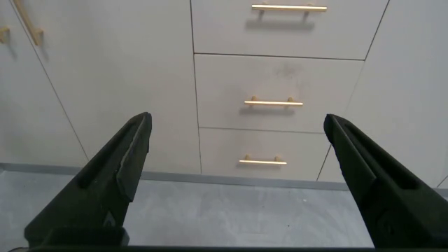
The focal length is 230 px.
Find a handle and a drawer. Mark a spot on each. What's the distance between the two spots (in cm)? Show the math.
Handle: at (35, 31), depth ≈ 52.3 cm
Drawer: at (235, 30), depth ≈ 50.0 cm
Offset in the image plane ≈ 46.0 cm
Depth offset = 52.3 - 50.0 = 2.3 cm
Total distance = √(offset in the image plane² + depth offset²) = √(46.0² + 2.3²) = 46.1 cm
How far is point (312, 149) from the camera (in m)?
0.695
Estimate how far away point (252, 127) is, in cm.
65.4
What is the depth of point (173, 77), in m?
0.575
